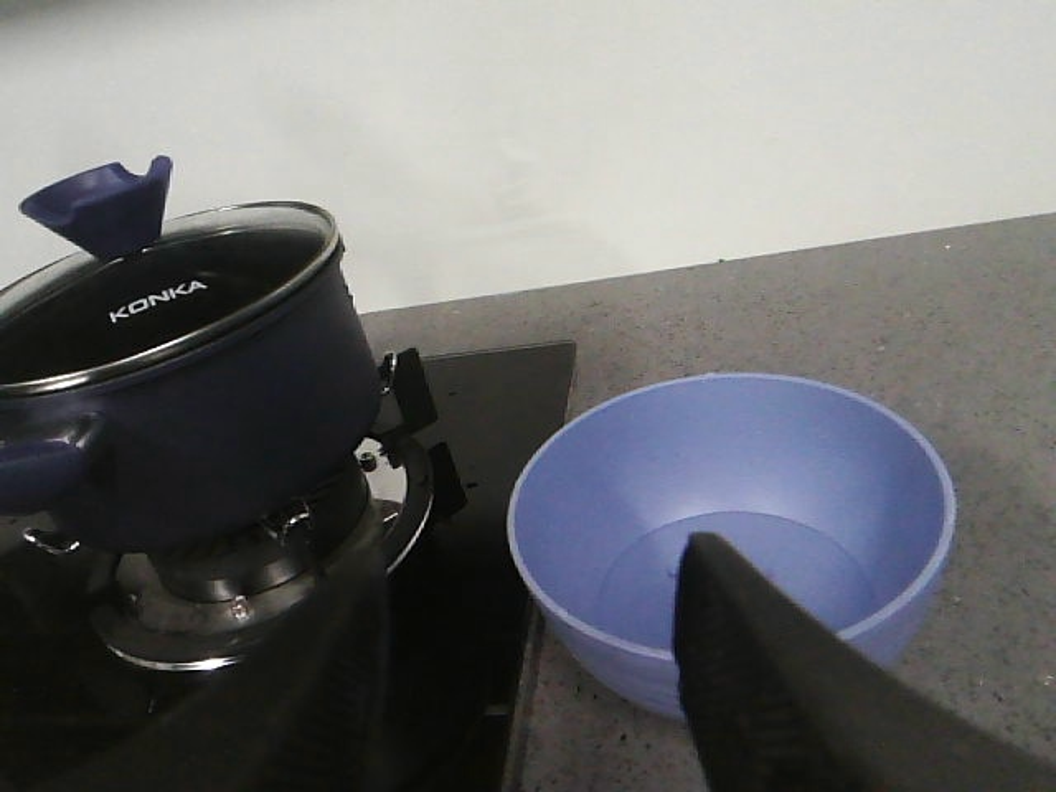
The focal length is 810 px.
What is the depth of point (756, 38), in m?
0.540
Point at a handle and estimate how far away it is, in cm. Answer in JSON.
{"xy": [108, 210], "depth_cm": 34.2}
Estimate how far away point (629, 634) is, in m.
0.313
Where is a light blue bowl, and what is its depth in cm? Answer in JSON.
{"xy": [834, 495], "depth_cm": 33.0}
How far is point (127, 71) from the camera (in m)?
0.576
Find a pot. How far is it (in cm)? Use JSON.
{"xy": [188, 372], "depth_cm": 29.9}
